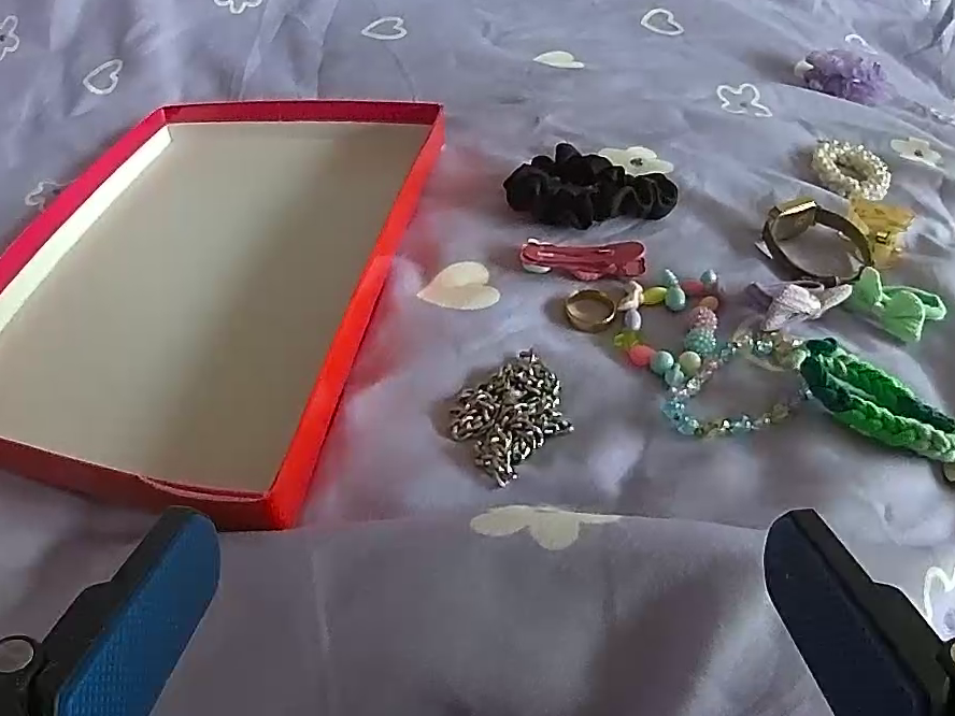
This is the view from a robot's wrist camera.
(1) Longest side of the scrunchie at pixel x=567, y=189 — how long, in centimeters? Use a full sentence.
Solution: Taking its longest dimension, the scrunchie at pixel x=567, y=189 measures about 8.1 cm.
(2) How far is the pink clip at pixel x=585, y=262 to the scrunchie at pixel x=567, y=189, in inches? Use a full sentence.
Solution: Measured in 3D, the distance from the pink clip at pixel x=585, y=262 to the scrunchie at pixel x=567, y=189 is 1.9 in.
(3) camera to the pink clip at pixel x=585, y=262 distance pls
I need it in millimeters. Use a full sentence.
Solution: The camera is separated from the pink clip at pixel x=585, y=262 by 305 mm.
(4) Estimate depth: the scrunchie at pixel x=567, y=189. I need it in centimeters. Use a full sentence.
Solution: The distance from the camera to the scrunchie at pixel x=567, y=189 is 33.2 cm.
